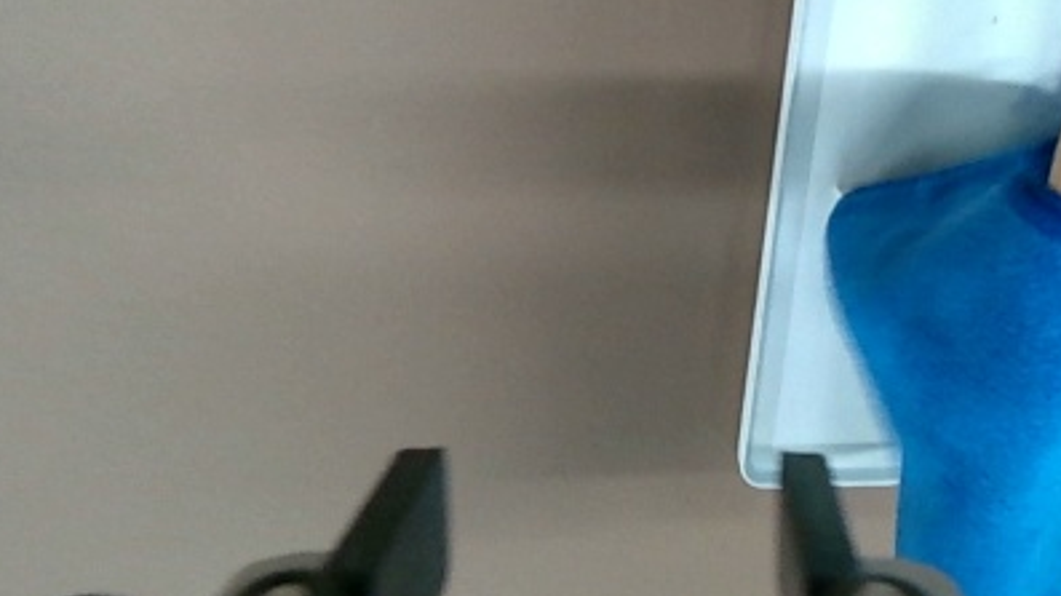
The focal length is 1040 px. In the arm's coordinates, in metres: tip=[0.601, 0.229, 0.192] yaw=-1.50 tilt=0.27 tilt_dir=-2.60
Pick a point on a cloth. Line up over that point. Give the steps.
Cloth: at (1014, 311)
Spot straight below the gripper: (568, 153)
Gap right in the image ≈ 0.102 m
Gap up in the image ≈ -0.005 m
Image right, in the arm's axes = (cos(yaw), sin(yaw)) = (cos(-1.50), sin(-1.50)) = (0.071, -0.997)
Image up, in the arm's axes = (-sin(yaw), cos(yaw)) = (0.997, 0.071)
Move = gap right × image right + gap up × image up = 0.102 × (0.071, -0.997) + (-0.005) × (0.997, 0.071) = (0.002, -0.102) m
New position = tip + move = (0.601, 0.229) + (0.002, -0.102) = (0.603, 0.127) m
Distance to move = √(0.002² + (-0.102)²) = 0.102 m
Already lined up (within 0.02 m)? 0.102 ≥ 0.02, so no
